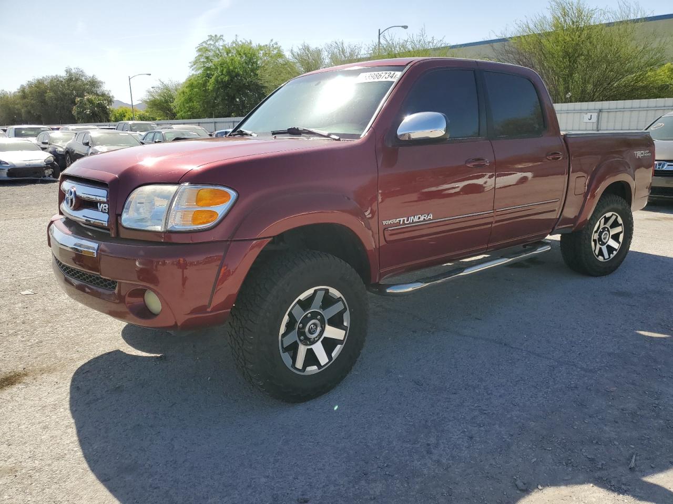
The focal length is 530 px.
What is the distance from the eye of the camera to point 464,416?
9.52 ft

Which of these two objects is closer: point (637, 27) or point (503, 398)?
point (503, 398)

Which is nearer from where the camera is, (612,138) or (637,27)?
(612,138)

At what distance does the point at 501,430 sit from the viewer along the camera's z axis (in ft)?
9.05

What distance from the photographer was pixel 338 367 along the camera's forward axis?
3.15 m

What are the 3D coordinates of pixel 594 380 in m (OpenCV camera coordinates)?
(1.59, 0.80, 3.27)

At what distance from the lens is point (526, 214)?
435cm

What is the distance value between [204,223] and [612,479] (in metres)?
2.22

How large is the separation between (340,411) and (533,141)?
276 cm

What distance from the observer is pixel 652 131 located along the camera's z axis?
33.2 ft

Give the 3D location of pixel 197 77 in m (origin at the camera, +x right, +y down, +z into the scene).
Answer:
(-13.97, -17.57, 53.34)

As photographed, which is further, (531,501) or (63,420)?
(63,420)

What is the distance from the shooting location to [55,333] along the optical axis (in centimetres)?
401

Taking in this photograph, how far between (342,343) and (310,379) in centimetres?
28

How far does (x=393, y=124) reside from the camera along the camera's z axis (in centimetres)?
336

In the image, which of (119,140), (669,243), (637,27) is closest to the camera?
(669,243)

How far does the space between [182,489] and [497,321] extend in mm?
2815

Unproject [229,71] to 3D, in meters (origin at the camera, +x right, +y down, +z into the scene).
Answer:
(-10.34, -17.45, 51.12)

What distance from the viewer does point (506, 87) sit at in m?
4.34

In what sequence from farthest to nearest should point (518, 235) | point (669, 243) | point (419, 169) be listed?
point (669, 243), point (518, 235), point (419, 169)

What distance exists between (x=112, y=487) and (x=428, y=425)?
1559 mm

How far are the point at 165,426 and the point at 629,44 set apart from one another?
92.7 feet

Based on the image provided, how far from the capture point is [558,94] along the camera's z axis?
27188mm
